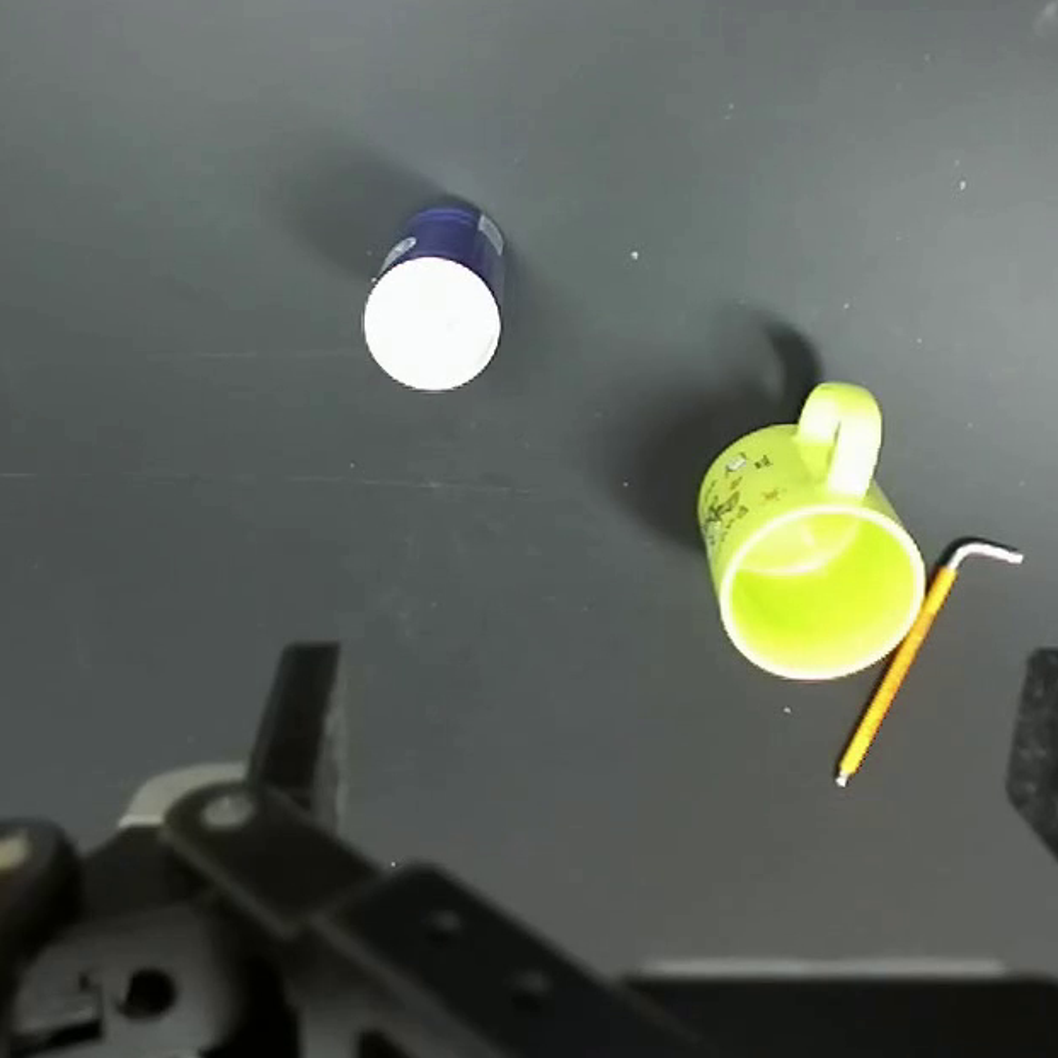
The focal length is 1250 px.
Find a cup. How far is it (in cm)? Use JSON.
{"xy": [823, 600], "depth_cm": 58.9}
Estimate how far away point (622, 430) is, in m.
0.614
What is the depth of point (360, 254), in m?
0.580
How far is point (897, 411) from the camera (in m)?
0.603
